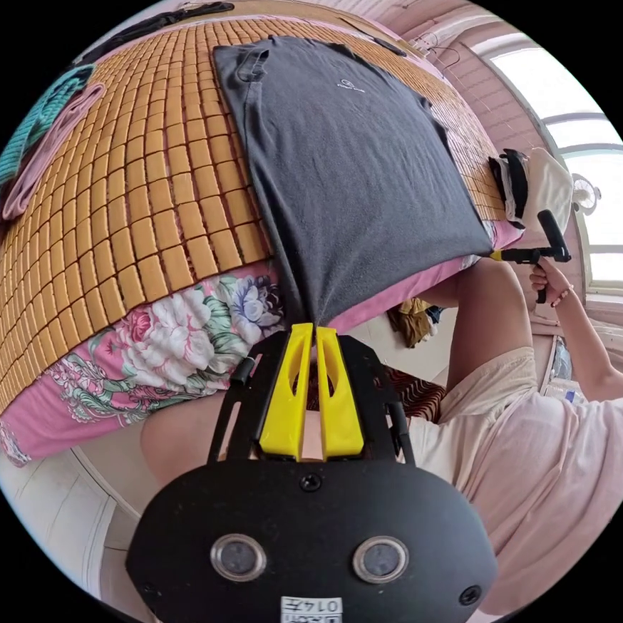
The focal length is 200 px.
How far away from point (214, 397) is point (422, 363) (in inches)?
42.76

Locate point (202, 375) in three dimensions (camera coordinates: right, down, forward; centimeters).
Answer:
(-10.6, 6.0, 17.1)

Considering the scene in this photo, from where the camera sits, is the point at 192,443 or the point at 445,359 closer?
the point at 192,443

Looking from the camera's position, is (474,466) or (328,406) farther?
(474,466)

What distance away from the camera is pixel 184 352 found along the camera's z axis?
0.505 ft

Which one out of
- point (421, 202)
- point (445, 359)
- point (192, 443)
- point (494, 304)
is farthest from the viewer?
point (445, 359)

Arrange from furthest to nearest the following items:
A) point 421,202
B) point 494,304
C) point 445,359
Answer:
point 445,359
point 494,304
point 421,202

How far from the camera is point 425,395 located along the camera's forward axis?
32.9 centimetres

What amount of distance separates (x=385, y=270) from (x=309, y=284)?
0.332 feet

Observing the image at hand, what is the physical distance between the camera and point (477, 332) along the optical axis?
0.330m

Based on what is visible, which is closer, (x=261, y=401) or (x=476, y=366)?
(x=261, y=401)

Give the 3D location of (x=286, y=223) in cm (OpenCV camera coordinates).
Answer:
(-2.5, -8.4, 18.1)

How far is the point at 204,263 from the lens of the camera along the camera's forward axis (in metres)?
0.161

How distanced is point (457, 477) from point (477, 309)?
13.79 inches

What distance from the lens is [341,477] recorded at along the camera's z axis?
1.70 inches

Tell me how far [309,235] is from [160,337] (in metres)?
0.167

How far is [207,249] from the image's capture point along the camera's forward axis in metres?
0.162

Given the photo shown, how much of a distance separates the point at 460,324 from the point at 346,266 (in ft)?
1.204

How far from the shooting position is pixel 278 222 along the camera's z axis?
0.181m

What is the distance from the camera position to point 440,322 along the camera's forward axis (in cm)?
104.2

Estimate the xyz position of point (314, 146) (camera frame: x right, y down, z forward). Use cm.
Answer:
(0.2, -19.9, 19.5)

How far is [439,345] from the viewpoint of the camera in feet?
3.394

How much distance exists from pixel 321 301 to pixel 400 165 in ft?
0.843
